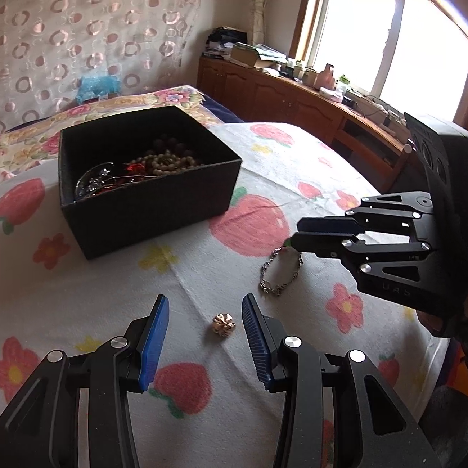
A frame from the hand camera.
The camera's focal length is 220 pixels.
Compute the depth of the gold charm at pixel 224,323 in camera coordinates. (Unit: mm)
134 mm
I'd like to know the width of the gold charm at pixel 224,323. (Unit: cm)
1.4 cm
